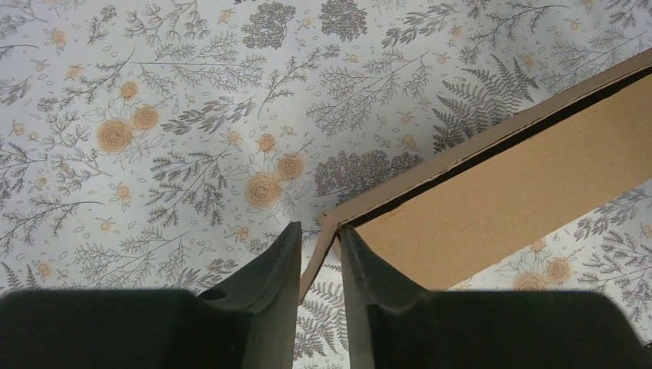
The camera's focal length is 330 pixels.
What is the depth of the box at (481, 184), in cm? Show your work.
Physical size: about 7.2 cm
Edge pixels: (460, 144), (515, 251)
Size in pixels = sqrt((515 - 460)^2 + (251 - 144)^2) = 120 px
Distance = focal length * physical size / size in pixels = 330 * 7.2 / 120 = 19.8 cm
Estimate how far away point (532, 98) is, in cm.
40.0
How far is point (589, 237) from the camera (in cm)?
38.6
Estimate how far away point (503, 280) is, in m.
0.38
